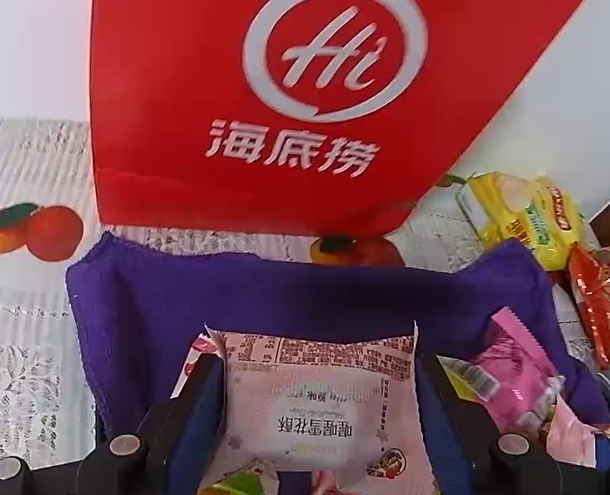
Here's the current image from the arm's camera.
Q1. How far is point [110, 67] from where the picture was taken? Measure in inches.
A1. approx. 6.5 inches

Q2. Camera-to-point [117, 228] range? Measure in inches.
A2. approx. 10.4 inches

Q3. Please determine how far apart point [35, 16] and point [117, 228] are. Measure in inches.
A3. approx. 6.9 inches

Q4. If I'm looking through this camera, how far away is point [144, 323]? Measure in inches.
A4. approx. 8.4 inches

Q5. What is the true 3D distance from point [251, 123] to point [144, 323]? Measure in inches.
A5. approx. 4.7 inches

